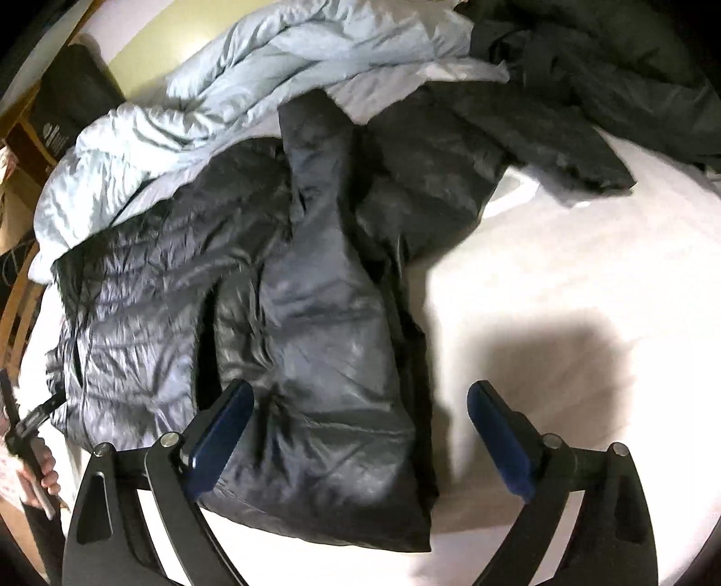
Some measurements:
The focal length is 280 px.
Compared with point (549, 497), point (493, 469) is farther from the lens by 2.2 in.
When point (494, 404) and point (170, 421) are compared by camera distance, the farther is point (170, 421).
Measured from the camera, point (468, 109) sits behind point (506, 332) by 2.5 in.
Looking through the camera, point (355, 194) is about 6.5 in away.
